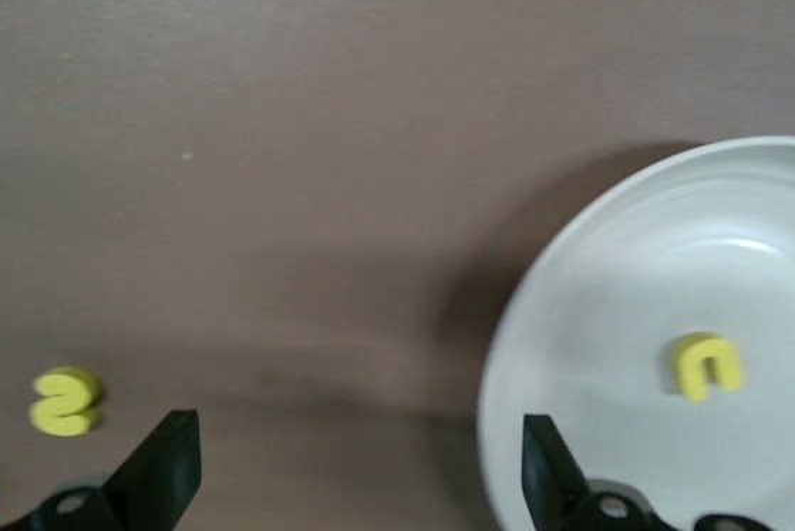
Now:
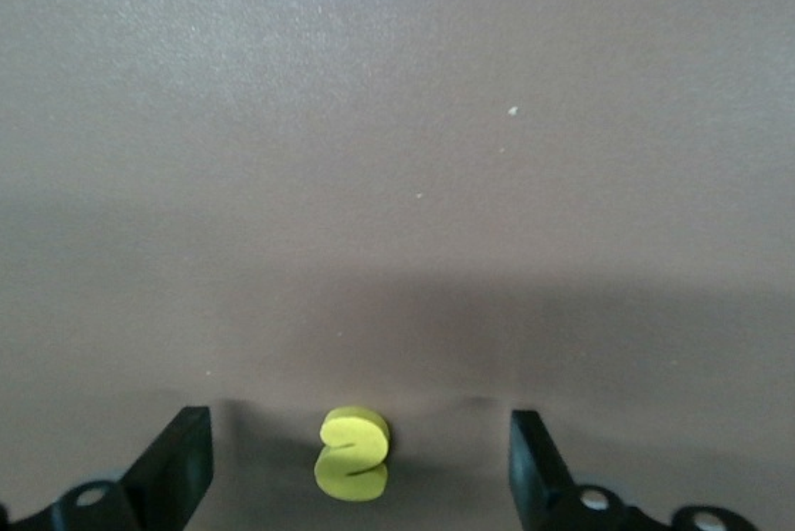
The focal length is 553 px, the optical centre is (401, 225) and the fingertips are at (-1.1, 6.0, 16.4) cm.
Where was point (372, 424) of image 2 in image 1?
[78, 381]
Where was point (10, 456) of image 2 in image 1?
out of view
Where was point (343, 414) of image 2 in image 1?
[57, 372]
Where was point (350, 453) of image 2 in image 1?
[60, 401]
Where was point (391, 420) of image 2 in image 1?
[100, 377]
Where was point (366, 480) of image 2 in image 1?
[71, 421]
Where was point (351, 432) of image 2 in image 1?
[62, 385]
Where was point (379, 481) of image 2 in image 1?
[82, 422]
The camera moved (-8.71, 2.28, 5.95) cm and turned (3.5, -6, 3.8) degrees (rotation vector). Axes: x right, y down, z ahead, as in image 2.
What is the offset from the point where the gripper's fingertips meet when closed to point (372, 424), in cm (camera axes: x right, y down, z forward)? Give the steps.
Match in image 1: (78, 381)
Lens distortion: small
Corrected for the turn = (78, 381) rotated by (-3.5, 6, -3.8) degrees = (157, 428)
Parallax in x = 157 - 372 = -215 px
Pixels from centre = 157 - 401 = -244 px
Depth = (focal length * move right - pixels from centre * move ahead) / parallax = (553 * (-8.71) - (-244) * 5.95) / (-215) = (-4816.63 - (-1451.8)) / (-215) = -3364.83 / (-215) = 15.7 cm
Right of the camera = (x - centre x) * depth / focal length = (372 - 401) * 15.7 / 553 = -0.8 cm
Down from the camera = (y - centre y) * depth / focal length = (424 - 225) * 15.7 / 553 = 5.6 cm
Offset = (right, down, depth) - fingertips = (-0.8, 5.6, 15.7) - (-1.1, 6.0, 16.4) = (0.3, -0.4, -0.7) cm
Between the fingers? yes
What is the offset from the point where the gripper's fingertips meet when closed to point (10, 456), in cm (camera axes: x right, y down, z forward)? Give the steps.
Match in image 1: out of view, so can't triangulate
Estimated depth ~ 16.5 cm
Right of the camera ~ -11.8 cm
Down from the camera ~ 7.0 cm
Offset = (right, down, depth) - fingertips = (-11.8, 7.0, 16.5) - (-1.1, 6.0, 16.4) = (-10.7, 1.0, 0.1) cm
Between the fingers? no
